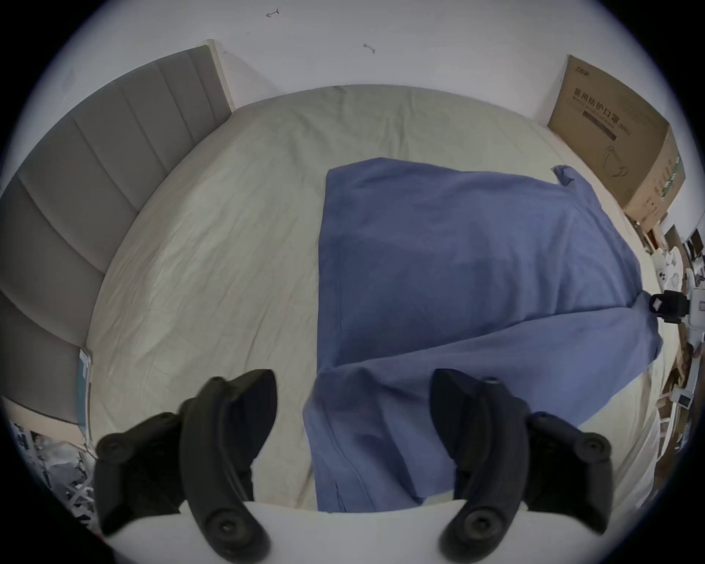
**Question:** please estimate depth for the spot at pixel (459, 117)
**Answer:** 37.5 cm

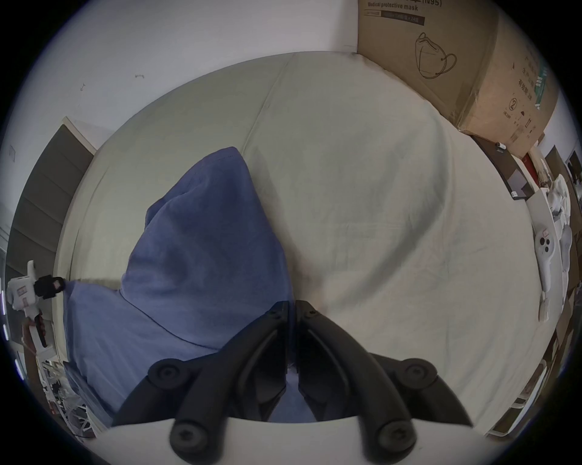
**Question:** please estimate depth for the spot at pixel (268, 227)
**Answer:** 14.3 cm

